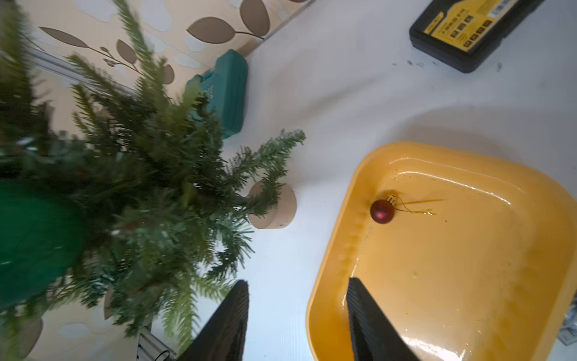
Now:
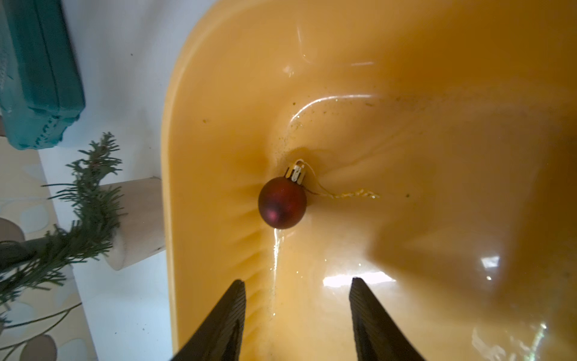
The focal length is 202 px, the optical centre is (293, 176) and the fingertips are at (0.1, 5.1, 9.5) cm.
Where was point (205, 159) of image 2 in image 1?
[361, 183]
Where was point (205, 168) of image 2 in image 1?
[360, 186]
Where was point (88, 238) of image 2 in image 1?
[263, 204]
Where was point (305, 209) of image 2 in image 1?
[392, 217]
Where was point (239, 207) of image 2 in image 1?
[361, 208]
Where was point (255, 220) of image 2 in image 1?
[363, 217]
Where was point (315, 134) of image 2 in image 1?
[402, 186]
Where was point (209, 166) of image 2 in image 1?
[361, 186]
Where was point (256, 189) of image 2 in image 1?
[367, 202]
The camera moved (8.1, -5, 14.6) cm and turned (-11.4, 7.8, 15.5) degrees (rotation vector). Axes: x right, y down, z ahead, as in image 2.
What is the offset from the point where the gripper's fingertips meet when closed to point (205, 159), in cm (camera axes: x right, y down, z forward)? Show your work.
Match in image 1: (361, 183)
Lens distortion: small
With the camera's turn undone = (361, 183) rotated by (11.4, -7.8, -15.5) degrees = (327, 129)
Shift in x = 327 - 205 = 122 px
Pixels from centre = 327 - 293 = 34 px
Depth = (focal length * move right - pixels from centre * move ahead) / shift = (202 * 8.1 - 34 * 14.6) / 122 = (1636.2 - 496.4) / 122 = 1139.8 / 122 = 9.3 cm
Right of the camera = (x - centre x) * depth / focal length = (205 - 293) * 9.3 / 202 = -4.1 cm
Down from the camera = (y - centre y) * depth / focal length = (159 - 176) * 9.3 / 202 = -0.8 cm
Offset = (right, down, depth) - fingertips = (-4.1, -0.8, 9.3) - (0.1, 5.1, 9.5) = (-4.2, -5.9, -0.2) cm
Between the fingers? no
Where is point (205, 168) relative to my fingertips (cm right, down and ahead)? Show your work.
Match in image 1: (360, 186)
Lens distortion: small
With the camera's turn undone = (360, 186) rotated by (11.4, -7.8, -15.5) degrees = (327, 132)
Shift in x = 327 - 205 = 122 px
Pixels from centre = 327 - 293 = 34 px
Depth = (focal length * move right - pixels from centre * move ahead) / shift = (202 * 8.1 - 34 * 14.6) / 122 = (1636.2 - 496.4) / 122 = 1139.8 / 122 = 9.3 cm
Right of the camera = (x - centre x) * depth / focal length = (205 - 293) * 9.3 / 202 = -4.1 cm
Down from the camera = (y - centre y) * depth / focal length = (168 - 176) * 9.3 / 202 = -0.4 cm
Offset = (right, down, depth) - fingertips = (-4.1, -0.4, 9.3) - (0.1, 5.1, 9.5) = (-4.2, -5.5, -0.2) cm
Between the fingers? no
